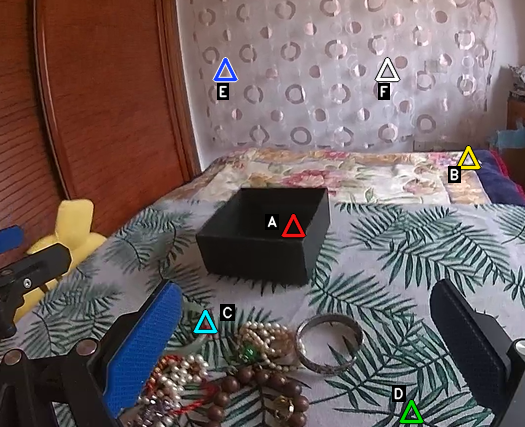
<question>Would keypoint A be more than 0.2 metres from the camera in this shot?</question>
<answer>Yep</answer>
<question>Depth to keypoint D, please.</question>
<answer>0.16 metres</answer>
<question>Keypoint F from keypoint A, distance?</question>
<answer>1.87 metres</answer>
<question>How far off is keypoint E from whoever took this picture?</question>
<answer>2.16 metres</answer>
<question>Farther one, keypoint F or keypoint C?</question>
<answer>Keypoint F</answer>
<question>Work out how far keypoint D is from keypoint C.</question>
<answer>0.21 metres</answer>
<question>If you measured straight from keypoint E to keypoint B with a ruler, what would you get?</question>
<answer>1.81 metres</answer>
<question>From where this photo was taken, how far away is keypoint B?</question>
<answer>1.21 metres</answer>
